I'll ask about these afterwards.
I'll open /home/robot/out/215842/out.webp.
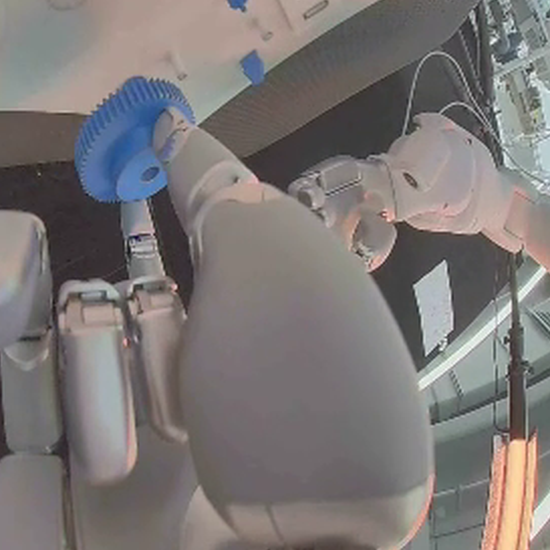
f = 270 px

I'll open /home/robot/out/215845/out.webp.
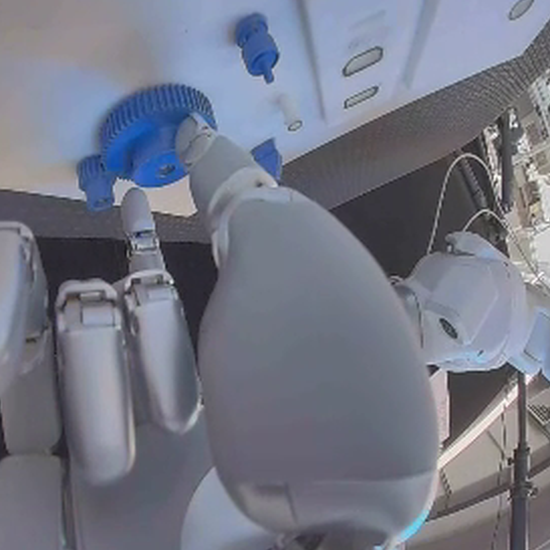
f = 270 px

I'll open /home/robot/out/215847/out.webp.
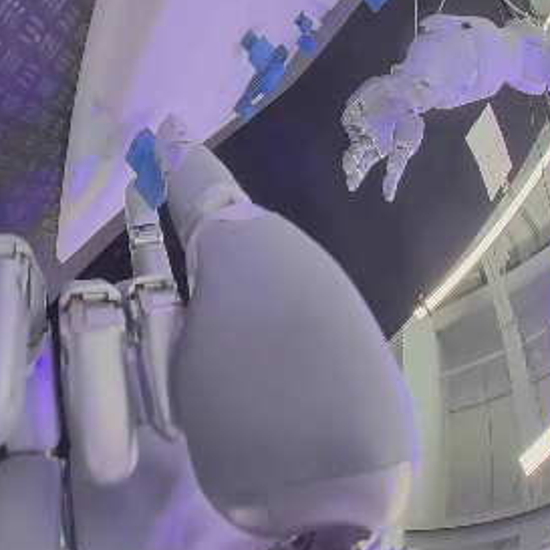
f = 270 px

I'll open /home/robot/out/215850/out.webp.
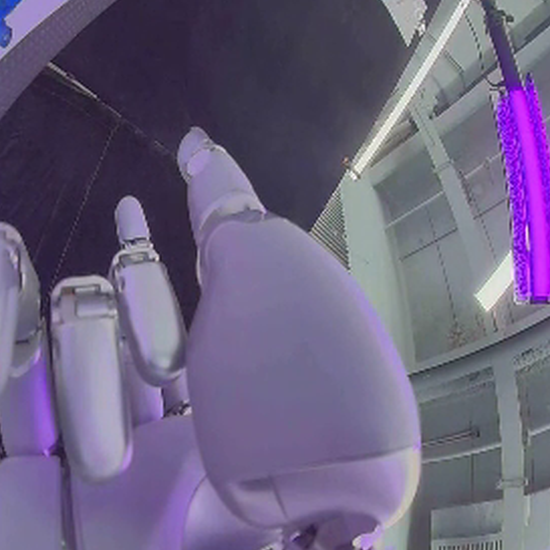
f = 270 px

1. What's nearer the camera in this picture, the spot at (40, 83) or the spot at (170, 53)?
spot at (40, 83)
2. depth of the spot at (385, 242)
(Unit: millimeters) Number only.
2788
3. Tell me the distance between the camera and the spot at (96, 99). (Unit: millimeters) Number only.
683
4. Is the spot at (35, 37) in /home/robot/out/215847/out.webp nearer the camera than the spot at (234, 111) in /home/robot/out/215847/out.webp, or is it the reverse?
spot at (35, 37) in /home/robot/out/215847/out.webp
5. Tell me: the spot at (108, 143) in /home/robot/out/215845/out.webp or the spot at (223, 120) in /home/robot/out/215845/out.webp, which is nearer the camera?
spot at (108, 143) in /home/robot/out/215845/out.webp
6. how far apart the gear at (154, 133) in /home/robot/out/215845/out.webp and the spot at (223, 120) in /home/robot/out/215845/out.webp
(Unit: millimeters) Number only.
50
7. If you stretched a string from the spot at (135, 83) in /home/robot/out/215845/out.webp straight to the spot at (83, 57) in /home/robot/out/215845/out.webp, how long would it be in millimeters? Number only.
26
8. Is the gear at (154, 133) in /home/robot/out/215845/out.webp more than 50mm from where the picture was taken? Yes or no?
Yes
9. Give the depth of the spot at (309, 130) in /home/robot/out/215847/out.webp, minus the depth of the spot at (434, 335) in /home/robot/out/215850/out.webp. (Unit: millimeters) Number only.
-1570
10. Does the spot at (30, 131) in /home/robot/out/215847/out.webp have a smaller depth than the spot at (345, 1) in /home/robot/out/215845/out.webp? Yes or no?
Yes
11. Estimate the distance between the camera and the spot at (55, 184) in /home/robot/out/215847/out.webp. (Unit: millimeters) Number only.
86
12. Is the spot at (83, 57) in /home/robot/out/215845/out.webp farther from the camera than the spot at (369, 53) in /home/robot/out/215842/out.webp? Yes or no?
No
